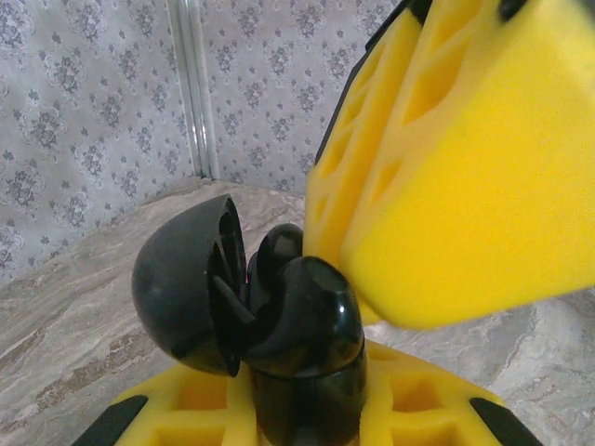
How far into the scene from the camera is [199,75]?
2.423 ft

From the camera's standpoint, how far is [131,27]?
606mm

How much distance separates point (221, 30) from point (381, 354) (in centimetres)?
74.4

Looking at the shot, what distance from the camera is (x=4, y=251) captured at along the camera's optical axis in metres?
0.48

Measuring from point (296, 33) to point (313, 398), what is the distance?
0.68 metres

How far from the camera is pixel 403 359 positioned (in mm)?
79

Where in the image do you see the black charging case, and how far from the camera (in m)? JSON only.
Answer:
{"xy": [307, 362], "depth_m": 0.055}

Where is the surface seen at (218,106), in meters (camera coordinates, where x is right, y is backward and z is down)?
(-0.178, -0.770, -0.248)

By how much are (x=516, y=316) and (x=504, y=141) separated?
456mm

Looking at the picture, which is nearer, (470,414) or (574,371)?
(470,414)

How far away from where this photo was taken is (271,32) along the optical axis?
65.4cm

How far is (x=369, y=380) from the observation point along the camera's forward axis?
7.1 centimetres

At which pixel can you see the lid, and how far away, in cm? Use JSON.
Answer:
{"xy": [177, 288], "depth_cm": 5.9}

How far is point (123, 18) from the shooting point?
0.59 meters

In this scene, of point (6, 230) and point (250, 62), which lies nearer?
point (6, 230)

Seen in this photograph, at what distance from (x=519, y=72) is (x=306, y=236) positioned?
0.147ft

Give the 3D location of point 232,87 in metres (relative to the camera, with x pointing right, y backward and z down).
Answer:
(-0.140, -0.736, -0.275)

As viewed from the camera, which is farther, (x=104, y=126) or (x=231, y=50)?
(x=231, y=50)

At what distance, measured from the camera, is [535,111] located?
3.5 centimetres
